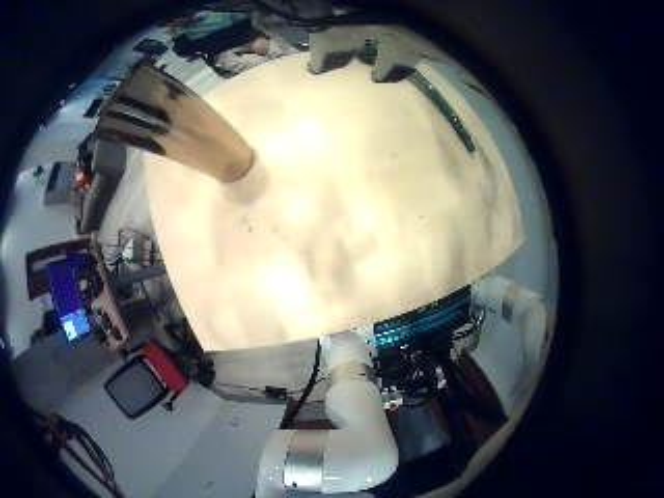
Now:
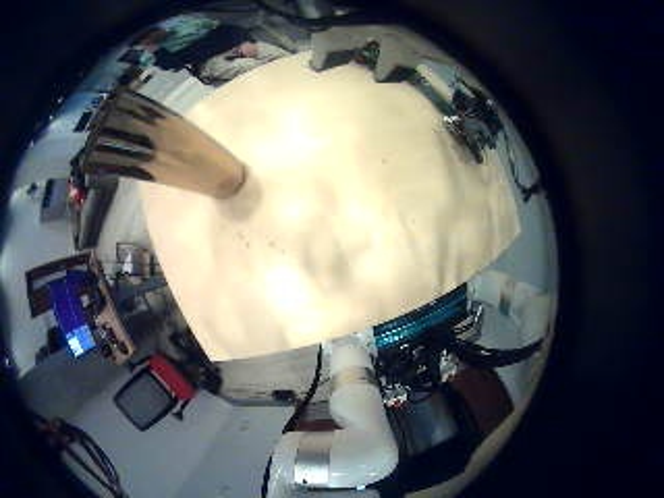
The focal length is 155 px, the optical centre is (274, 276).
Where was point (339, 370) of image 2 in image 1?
[338, 365]
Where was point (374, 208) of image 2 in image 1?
[381, 202]
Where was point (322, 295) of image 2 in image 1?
[324, 287]
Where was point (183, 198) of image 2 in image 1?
[190, 181]
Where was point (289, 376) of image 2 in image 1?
[283, 373]
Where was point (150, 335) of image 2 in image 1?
[145, 323]
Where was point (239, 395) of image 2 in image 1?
[232, 390]
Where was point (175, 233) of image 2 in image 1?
[178, 216]
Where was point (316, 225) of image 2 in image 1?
[322, 214]
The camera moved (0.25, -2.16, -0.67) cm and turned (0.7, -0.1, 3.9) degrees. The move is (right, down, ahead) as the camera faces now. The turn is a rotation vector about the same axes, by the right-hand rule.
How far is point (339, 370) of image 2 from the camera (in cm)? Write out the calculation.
Match in image 1: (338, 365)
Lens distortion: too large to triangulate
Depth by eye ≈ 26.1 cm
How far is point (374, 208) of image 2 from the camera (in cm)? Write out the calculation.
Match in image 1: (381, 202)
Lens distortion: too large to triangulate
Depth by eye ≈ 24.6 cm
